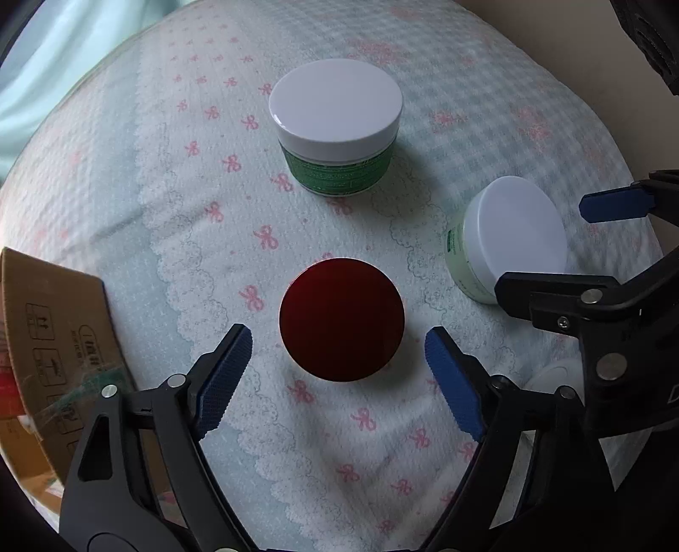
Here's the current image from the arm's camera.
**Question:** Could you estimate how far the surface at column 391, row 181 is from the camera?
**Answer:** ~15.7 cm

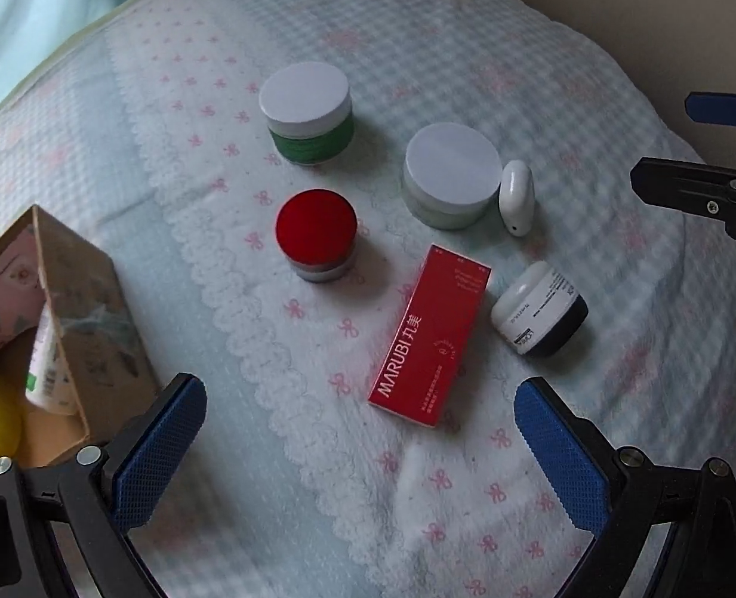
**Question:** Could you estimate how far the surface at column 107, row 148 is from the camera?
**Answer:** ~28.7 cm

